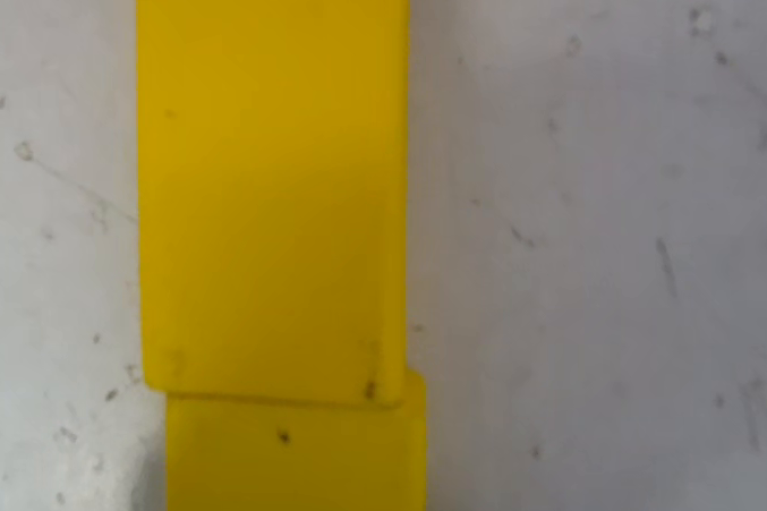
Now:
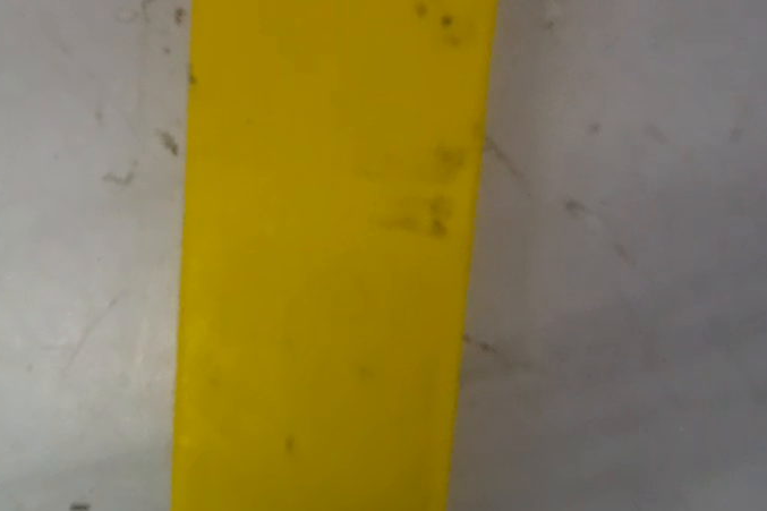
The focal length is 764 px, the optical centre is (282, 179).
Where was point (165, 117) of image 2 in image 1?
out of view
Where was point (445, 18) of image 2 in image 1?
out of view
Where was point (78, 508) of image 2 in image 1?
out of view
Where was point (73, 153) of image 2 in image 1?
out of view
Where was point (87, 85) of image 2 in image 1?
out of view
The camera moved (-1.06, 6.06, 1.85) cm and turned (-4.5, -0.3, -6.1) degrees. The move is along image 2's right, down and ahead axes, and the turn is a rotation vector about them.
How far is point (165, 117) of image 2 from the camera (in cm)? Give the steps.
Match in image 1: out of view, so can't triangulate
Depth by eye ≈ 9.4 cm
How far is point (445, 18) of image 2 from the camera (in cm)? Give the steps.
Match in image 1: out of view, so can't triangulate
Depth by eye ≈ 7.3 cm
